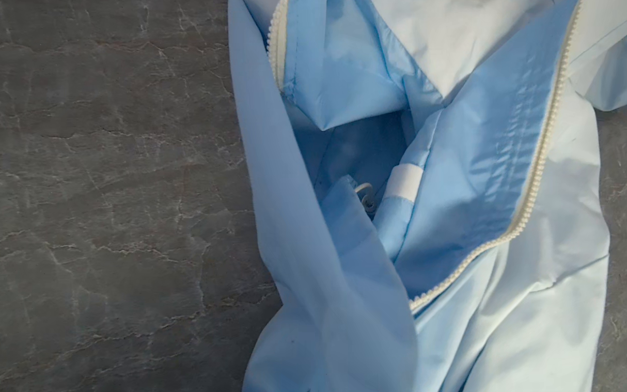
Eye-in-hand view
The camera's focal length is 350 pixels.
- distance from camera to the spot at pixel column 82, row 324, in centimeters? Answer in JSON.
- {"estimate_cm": 23.1}
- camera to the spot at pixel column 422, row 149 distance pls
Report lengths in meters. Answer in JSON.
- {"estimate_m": 0.183}
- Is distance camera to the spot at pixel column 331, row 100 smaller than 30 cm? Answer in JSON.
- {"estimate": true}
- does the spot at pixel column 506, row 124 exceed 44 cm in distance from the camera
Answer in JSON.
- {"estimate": false}
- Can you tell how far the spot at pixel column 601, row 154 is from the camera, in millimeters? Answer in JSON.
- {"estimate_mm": 322}
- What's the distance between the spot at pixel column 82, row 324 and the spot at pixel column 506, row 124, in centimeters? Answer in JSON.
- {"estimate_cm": 27.3}
